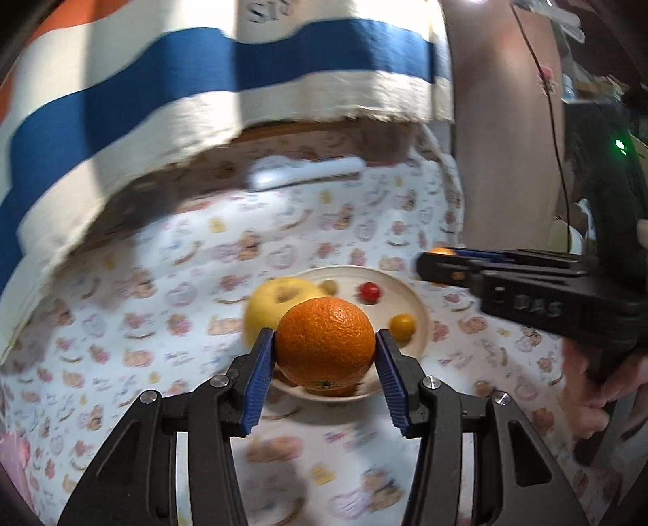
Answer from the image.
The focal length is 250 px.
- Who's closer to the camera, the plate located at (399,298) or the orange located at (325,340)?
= orange
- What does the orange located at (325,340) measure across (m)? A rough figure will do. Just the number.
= 0.05
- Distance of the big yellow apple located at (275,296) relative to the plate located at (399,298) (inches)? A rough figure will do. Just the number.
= 6
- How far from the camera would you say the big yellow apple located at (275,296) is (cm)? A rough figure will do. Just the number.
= 21
